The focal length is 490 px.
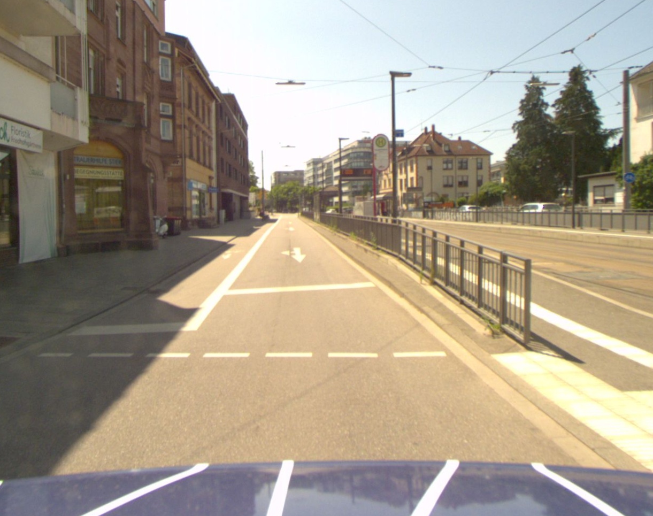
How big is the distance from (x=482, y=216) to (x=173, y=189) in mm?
22161

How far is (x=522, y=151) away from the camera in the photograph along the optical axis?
5635 centimetres

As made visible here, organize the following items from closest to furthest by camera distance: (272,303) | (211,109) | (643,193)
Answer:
(272,303), (643,193), (211,109)

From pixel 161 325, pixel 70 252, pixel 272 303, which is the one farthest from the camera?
pixel 70 252

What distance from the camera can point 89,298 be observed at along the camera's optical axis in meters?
9.27

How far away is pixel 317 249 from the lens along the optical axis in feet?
61.2

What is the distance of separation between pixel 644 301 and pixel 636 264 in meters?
5.45

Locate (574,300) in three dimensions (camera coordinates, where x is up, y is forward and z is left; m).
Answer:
(-0.63, 8.03, -3.81)

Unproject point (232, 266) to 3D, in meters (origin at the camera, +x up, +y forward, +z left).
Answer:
(-0.22, 14.66, 2.95)

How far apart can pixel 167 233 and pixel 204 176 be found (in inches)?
699

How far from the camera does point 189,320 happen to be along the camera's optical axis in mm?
7728

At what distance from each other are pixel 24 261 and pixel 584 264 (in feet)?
48.6

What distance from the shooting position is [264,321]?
7.39m

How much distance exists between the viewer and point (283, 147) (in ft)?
178

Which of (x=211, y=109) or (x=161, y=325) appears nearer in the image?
(x=161, y=325)

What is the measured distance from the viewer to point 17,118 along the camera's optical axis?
913 centimetres

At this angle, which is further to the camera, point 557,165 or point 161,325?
point 557,165

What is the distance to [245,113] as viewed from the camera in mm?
77056

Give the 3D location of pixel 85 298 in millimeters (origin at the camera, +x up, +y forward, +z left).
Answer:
(-778, 9219, 4745)

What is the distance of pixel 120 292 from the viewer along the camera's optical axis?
10116mm

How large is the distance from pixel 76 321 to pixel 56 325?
0.35m

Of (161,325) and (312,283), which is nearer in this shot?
(161,325)

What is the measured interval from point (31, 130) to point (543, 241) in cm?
1875
